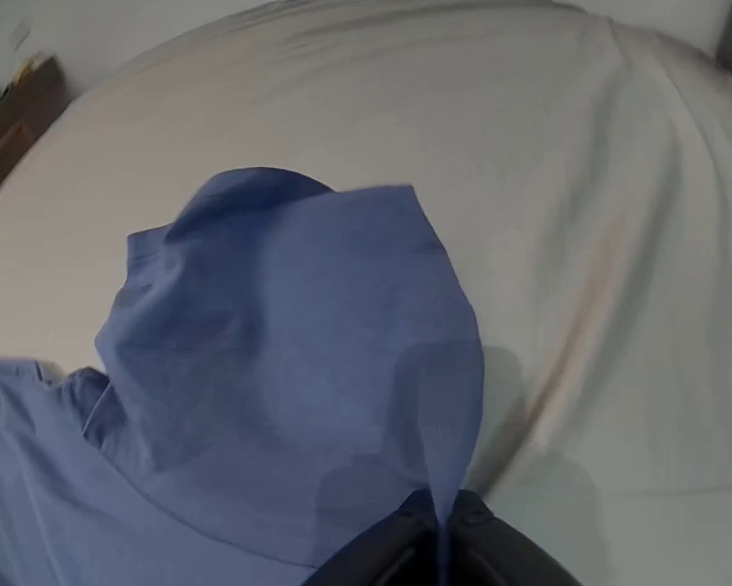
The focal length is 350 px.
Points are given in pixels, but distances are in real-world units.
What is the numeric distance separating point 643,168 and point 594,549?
260 mm

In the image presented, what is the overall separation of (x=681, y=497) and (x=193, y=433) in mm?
223

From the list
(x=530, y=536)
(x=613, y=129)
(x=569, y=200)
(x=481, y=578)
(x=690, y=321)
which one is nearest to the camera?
(x=481, y=578)

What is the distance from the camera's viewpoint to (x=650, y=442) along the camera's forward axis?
0.340 feet

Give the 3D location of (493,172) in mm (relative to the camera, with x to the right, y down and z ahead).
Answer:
(77, -80, 204)

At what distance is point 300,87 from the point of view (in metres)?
0.322

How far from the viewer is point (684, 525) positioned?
0.079 m

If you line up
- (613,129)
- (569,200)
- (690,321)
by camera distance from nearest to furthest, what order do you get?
1. (690,321)
2. (569,200)
3. (613,129)

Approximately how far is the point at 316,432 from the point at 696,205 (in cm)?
29.3

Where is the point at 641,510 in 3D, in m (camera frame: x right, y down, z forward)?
(0.109, 0.088, 0.090)

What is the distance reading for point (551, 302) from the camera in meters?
0.148

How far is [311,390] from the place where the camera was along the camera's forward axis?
0.140 meters

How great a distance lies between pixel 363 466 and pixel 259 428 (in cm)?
4.9

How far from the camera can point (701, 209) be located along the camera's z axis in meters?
0.170

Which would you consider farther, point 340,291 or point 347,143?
point 347,143

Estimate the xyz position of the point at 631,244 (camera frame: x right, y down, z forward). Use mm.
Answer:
(150, -35, 160)

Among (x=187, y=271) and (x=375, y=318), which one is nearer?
(x=375, y=318)

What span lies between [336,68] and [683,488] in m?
0.451

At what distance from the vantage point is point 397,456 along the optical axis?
12.0cm

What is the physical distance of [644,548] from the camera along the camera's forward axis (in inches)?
3.17

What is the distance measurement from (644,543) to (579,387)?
0.254ft

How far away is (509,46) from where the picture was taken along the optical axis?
35.0 cm

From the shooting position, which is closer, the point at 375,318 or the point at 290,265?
the point at 375,318
